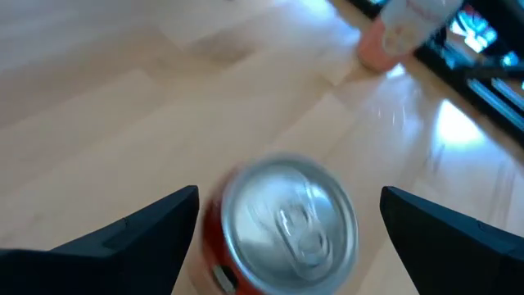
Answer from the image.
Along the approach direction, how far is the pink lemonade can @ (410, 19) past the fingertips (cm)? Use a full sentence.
In the gripper's forward direction, the gap from the tips to the pink lemonade can @ (410, 19) measures 24 cm.
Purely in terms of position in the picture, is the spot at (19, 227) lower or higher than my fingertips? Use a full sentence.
The spot at (19, 227) is lower in the picture.
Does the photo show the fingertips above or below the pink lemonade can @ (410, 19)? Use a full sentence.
In the photo, the fingertips are below the pink lemonade can @ (410, 19).
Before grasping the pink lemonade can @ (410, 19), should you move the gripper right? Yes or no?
yes
